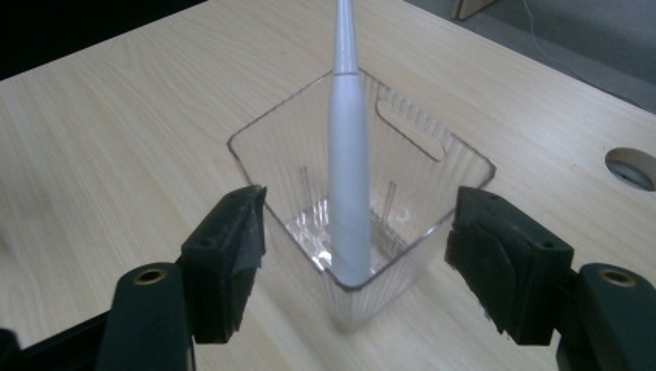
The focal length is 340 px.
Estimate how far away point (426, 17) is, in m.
0.454
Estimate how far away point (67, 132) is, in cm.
34.2
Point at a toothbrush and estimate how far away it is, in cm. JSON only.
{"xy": [347, 115], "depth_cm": 19.0}
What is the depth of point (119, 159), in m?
0.317
